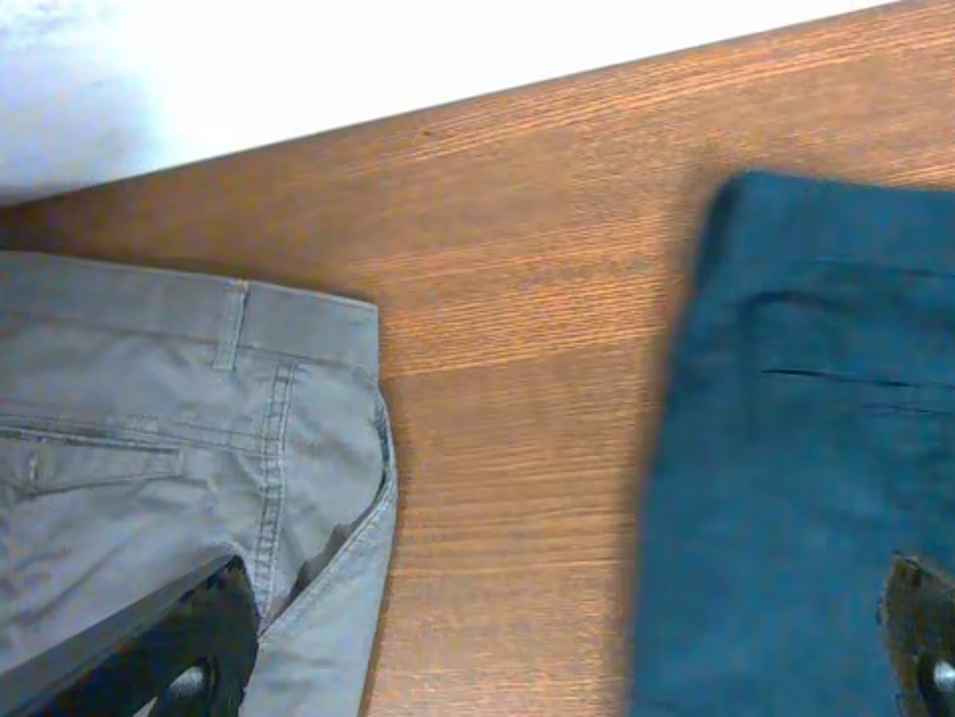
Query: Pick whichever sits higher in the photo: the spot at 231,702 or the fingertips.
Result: the fingertips
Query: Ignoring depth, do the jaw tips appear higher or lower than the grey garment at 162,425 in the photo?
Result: lower
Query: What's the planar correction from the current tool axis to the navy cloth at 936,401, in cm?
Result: right: 16.4, down: 7.3
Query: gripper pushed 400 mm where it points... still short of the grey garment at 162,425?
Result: no
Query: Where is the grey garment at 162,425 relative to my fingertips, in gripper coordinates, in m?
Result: left: 0.217, down: 0.108, forward: 0.217
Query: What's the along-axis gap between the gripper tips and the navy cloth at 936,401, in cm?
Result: 18.2
